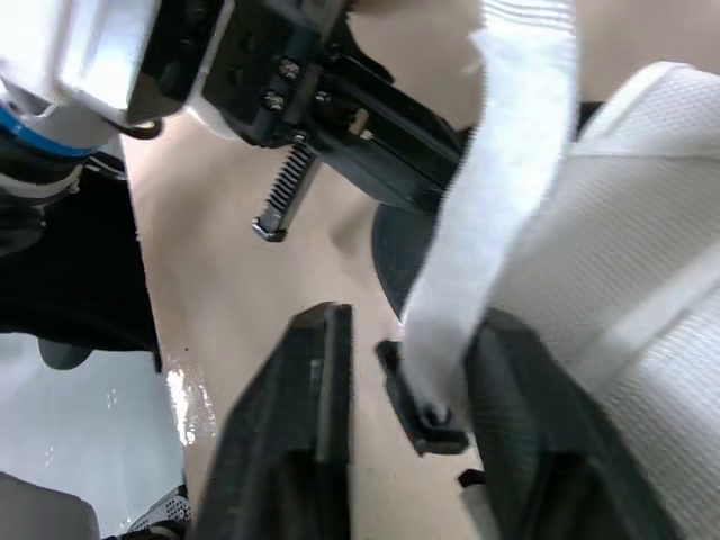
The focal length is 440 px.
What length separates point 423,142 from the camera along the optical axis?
12.3 cm

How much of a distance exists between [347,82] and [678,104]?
0.09 m

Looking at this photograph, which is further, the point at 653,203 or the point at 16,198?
the point at 16,198

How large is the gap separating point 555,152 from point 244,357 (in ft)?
0.58

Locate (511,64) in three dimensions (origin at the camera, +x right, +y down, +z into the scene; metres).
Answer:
(0.027, -0.038, 0.079)

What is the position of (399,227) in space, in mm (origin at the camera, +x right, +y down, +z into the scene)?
(13, -15, 146)

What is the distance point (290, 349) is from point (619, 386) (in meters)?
0.06

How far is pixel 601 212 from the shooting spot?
10.2 cm

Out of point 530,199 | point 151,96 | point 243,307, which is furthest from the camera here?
point 243,307

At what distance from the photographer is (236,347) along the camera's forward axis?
220 millimetres

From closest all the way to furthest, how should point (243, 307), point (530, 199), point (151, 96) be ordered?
point (530, 199), point (151, 96), point (243, 307)

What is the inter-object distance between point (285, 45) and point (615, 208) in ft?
0.32

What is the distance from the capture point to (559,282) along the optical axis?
9.5 centimetres

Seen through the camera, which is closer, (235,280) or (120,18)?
(120,18)

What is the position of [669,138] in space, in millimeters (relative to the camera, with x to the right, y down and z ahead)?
(76, -33, 107)

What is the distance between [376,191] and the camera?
5.25 inches

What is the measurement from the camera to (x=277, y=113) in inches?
4.97

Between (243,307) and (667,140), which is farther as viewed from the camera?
(243,307)

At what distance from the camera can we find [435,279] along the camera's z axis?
0.08 meters

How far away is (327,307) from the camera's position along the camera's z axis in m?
0.09

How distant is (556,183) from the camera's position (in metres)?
0.07

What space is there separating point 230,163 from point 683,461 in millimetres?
243

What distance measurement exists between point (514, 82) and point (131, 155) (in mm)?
320
